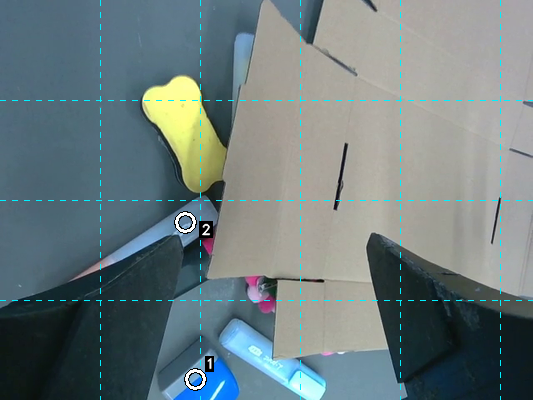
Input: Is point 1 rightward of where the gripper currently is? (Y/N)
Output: N.
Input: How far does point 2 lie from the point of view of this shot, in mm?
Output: 218
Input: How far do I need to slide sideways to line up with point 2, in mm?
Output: 59 to the left
